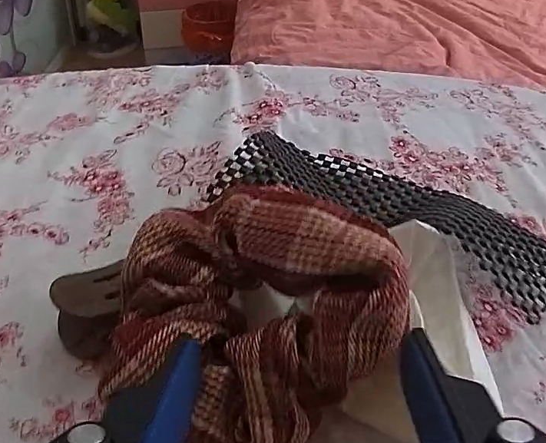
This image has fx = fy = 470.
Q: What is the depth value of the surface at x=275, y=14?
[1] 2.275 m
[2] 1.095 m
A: 2
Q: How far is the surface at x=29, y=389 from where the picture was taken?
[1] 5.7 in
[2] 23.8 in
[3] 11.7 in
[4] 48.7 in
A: 1
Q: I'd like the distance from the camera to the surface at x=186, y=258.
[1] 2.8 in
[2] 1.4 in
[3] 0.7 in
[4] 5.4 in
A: 4
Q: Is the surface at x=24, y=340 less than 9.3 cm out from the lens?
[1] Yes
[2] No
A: 2
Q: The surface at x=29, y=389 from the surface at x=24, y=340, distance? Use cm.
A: 2.2 cm
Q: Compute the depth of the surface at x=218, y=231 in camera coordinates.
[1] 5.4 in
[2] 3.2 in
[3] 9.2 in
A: 1
